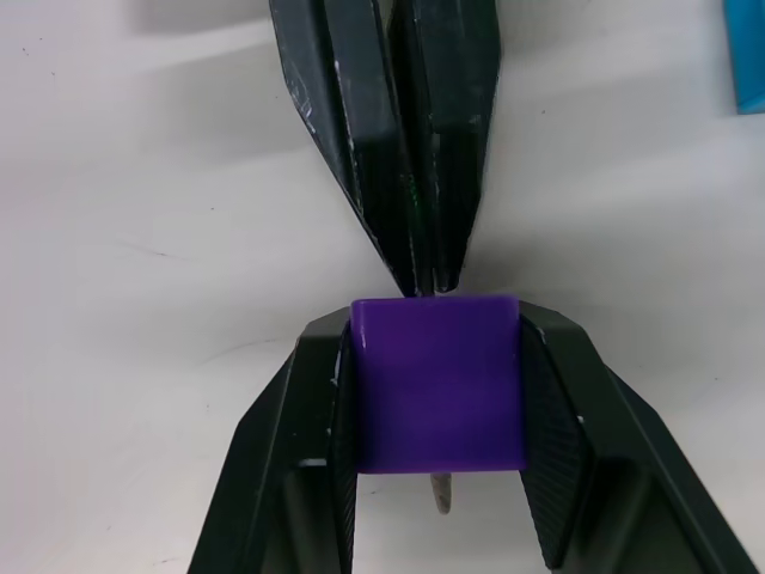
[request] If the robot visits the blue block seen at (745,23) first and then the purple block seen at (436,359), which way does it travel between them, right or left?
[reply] left
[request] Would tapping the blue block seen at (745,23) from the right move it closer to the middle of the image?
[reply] yes
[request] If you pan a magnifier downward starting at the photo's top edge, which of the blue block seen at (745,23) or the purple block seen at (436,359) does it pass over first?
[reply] the blue block
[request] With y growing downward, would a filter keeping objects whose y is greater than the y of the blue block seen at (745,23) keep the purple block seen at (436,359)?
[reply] yes
